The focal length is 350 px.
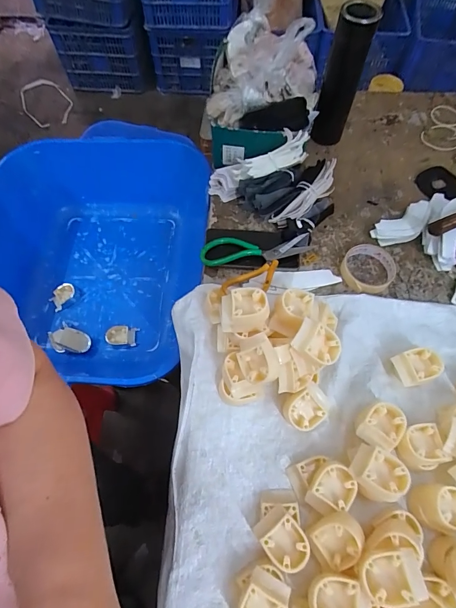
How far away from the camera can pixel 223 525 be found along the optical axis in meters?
0.435

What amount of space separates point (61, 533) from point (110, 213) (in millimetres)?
876

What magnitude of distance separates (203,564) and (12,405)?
33.8 cm

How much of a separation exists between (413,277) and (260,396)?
34.1 cm

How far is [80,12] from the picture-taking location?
1.493m

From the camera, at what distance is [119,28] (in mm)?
1582

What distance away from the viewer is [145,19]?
1.534 m

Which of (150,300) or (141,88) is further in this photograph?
(141,88)

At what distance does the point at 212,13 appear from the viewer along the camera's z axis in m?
1.672

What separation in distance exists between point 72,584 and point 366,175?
76.4cm

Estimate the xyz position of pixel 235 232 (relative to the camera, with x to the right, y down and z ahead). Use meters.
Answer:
(0.014, -0.127, 0.618)

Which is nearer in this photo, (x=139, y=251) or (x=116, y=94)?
(x=139, y=251)

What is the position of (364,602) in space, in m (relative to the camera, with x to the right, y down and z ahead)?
(0.145, 0.318, 0.369)

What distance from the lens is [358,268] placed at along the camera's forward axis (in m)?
0.610

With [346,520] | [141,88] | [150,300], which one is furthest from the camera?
[141,88]

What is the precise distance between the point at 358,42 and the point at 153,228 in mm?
604

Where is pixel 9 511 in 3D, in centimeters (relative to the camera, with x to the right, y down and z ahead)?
(-12.3, 11.7, 19.5)

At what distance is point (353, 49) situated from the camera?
1.955 feet

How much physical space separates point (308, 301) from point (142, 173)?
0.644 metres

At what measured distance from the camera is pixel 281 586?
1.266ft

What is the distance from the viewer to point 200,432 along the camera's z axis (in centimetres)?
47.2

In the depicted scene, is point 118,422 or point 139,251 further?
point 118,422

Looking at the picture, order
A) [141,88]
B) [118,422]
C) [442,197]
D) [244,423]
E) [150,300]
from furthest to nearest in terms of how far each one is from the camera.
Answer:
[141,88] > [118,422] > [150,300] > [442,197] > [244,423]
